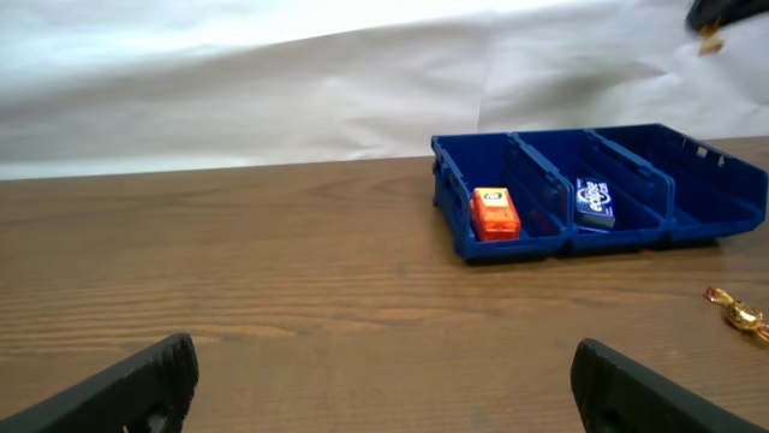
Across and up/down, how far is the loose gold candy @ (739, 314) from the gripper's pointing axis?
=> 28.0 centimeters to the right and 13.4 centimeters down
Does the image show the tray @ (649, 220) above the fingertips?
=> yes
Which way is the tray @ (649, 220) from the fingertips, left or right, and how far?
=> 25.1 centimeters to the right
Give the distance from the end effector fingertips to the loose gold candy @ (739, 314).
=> 36.4 centimeters
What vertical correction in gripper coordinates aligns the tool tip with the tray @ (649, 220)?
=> 9.9 centimeters down
